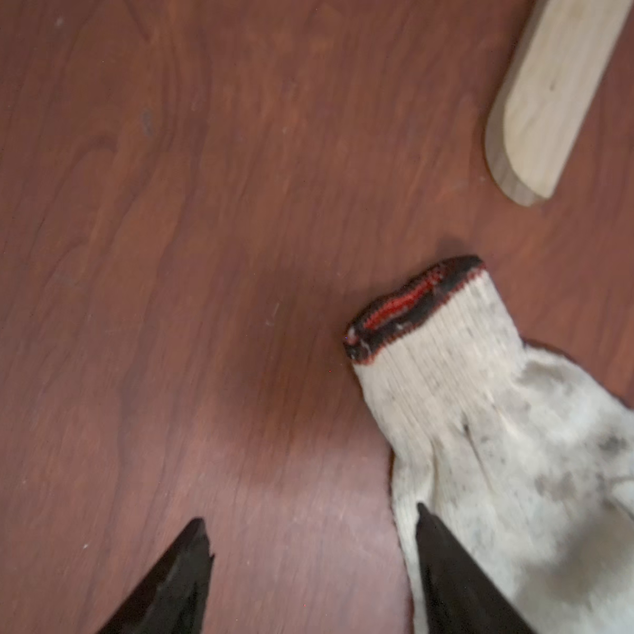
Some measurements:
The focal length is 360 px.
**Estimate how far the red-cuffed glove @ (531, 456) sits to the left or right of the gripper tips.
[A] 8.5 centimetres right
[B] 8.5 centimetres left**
[A]

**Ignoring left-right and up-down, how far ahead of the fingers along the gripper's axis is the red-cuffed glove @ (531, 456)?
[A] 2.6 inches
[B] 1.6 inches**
[B]

